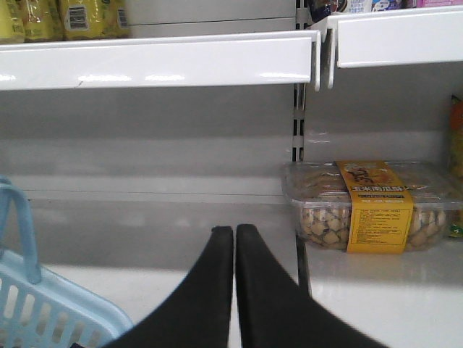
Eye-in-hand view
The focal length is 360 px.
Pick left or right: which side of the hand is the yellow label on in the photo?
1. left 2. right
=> 2. right
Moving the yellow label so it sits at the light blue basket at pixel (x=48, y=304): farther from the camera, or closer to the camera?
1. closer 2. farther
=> 1. closer
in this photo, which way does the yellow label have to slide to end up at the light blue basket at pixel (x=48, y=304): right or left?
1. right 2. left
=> 2. left
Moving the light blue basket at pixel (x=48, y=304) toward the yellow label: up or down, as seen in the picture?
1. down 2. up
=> 2. up
